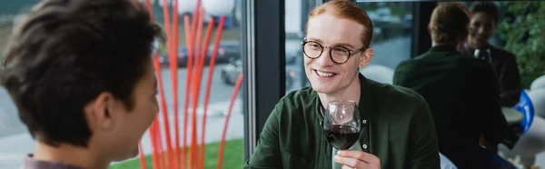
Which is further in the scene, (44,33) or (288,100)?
(288,100)

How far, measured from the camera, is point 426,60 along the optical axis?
9.00ft

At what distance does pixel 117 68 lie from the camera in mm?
836

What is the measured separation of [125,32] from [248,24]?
1.48 meters

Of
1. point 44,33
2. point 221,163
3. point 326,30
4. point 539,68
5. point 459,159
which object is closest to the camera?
point 44,33

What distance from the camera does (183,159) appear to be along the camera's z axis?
2.22 metres

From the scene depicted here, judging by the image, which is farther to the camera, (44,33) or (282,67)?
(282,67)

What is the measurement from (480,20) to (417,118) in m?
2.09

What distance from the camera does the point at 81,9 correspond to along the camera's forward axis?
823mm

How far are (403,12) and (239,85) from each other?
241 cm

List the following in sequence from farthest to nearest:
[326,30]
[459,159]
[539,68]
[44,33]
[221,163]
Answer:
[539,68] > [221,163] > [459,159] > [326,30] > [44,33]

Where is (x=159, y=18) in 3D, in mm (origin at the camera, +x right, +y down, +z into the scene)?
(-416, -242, 2061)

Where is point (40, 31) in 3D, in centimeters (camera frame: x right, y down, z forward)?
(-33, -8, 80)

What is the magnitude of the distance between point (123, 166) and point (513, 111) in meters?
2.23

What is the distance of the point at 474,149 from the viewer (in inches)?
76.3

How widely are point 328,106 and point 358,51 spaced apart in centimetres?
24

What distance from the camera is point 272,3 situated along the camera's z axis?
2.25 metres

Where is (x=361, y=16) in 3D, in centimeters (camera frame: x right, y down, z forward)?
(25, -19, 157)

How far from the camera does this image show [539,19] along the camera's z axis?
4.46 meters

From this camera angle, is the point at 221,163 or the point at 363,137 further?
the point at 221,163

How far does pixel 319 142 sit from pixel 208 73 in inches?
27.9

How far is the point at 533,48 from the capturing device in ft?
14.8

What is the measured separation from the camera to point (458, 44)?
2785 millimetres
